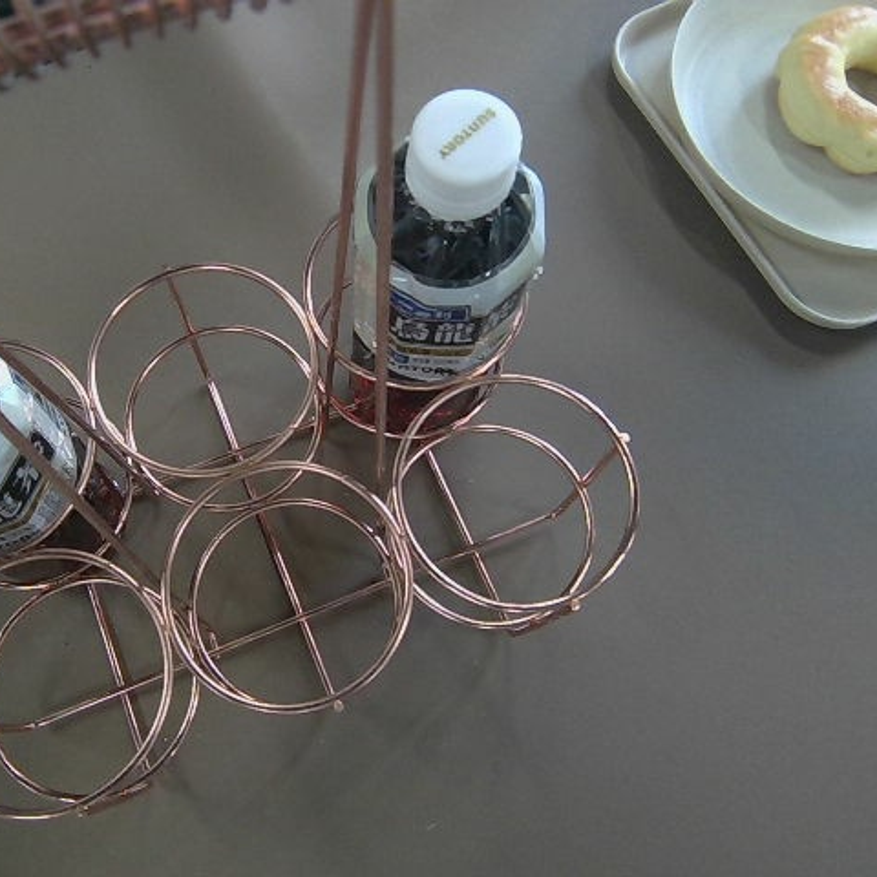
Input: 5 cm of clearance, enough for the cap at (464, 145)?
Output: Yes
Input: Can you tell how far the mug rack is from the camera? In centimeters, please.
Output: 30.3 cm
